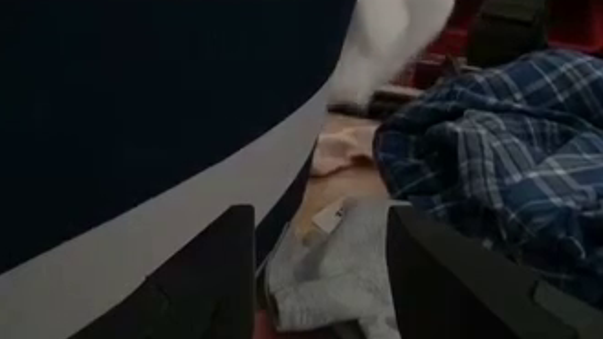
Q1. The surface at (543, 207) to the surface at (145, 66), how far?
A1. 27.0cm

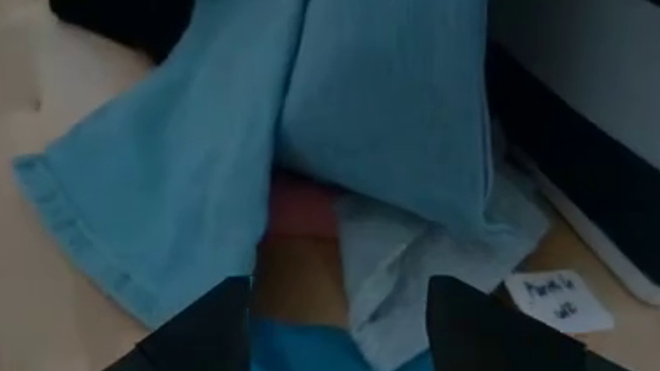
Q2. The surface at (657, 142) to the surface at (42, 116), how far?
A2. 37.3cm

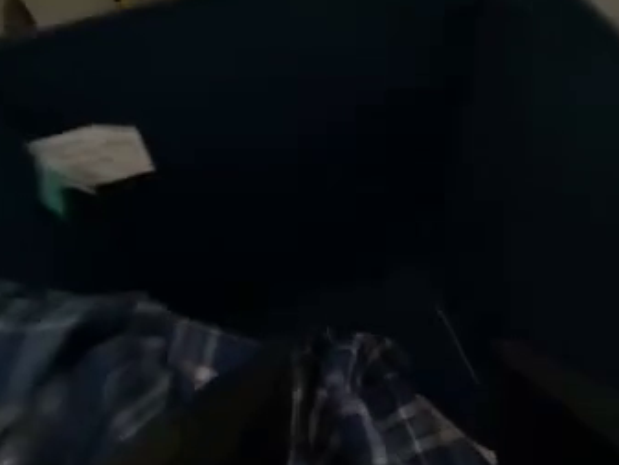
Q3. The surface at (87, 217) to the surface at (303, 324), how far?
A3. 18.5cm

